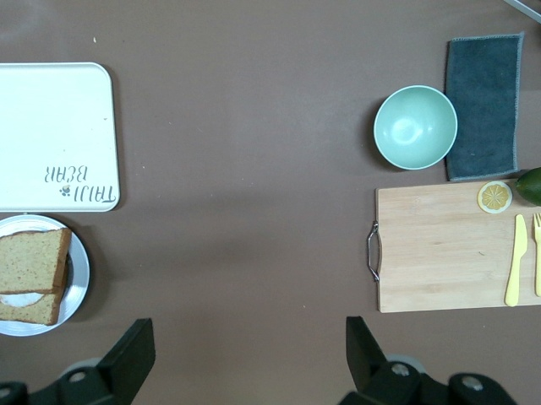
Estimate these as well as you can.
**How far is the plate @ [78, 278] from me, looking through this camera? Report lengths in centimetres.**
61.3 centimetres.

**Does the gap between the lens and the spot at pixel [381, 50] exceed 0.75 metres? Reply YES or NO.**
NO.

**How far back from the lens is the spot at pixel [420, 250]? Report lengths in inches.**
23.3 inches.

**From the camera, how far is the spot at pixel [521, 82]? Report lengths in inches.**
21.8 inches.

